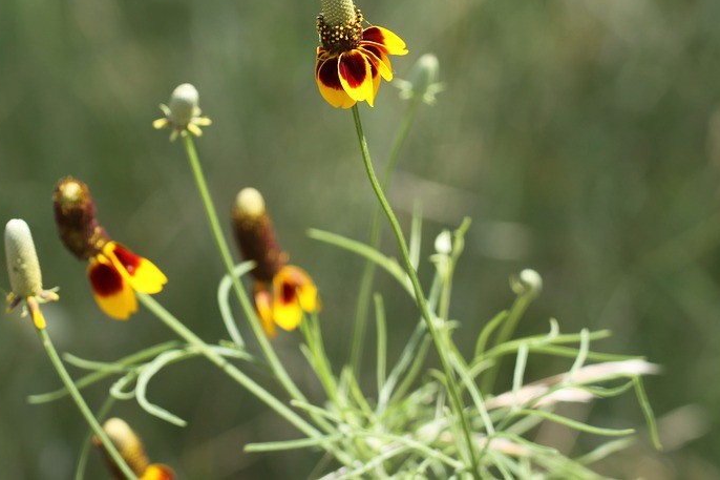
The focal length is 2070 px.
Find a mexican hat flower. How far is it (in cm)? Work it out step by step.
Pixel: (271, 268)
Endpoints: (240, 191), (295, 327)
Span in pixels = √((295 - 240)² + (327 - 191)²) = 147 px
Actual span ≈ 4.5 cm
Depth = focal length · actual span / span in pixels = 2070 · 4.5 / 147 = 63.4 cm
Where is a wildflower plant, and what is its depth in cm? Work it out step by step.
Pixel: (400, 370)
Endpoints: (57, 203), (653, 435)
Span in pixels = √((653 - 57)² + (435 - 203)²) = 640 px
Actual span ≈ 19.2 cm
Depth = focal length · actual span / span in pixels = 2070 · 19.2 / 640 = 62.1 cm
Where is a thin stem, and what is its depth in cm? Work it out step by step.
Pixel: (421, 303)
Endpoints: (354, 106), (480, 475)
Span in pixels = √((480 - 354)² + (475 - 106)²) = 390 px
Actual span ≈ 10.2 cm
Depth = focal length · actual span / span in pixels = 2070 · 10.2 / 390 = 54.1 cm
